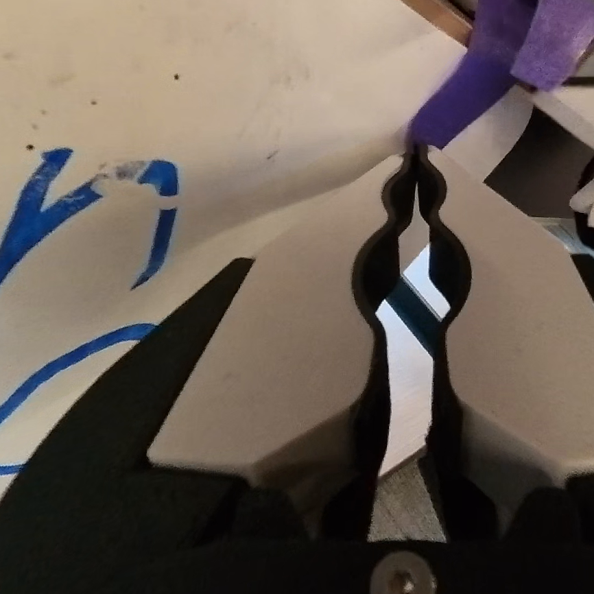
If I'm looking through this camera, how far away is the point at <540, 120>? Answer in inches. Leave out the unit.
7.8
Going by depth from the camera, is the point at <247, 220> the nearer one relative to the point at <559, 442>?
No
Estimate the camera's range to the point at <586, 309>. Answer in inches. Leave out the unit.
3.1
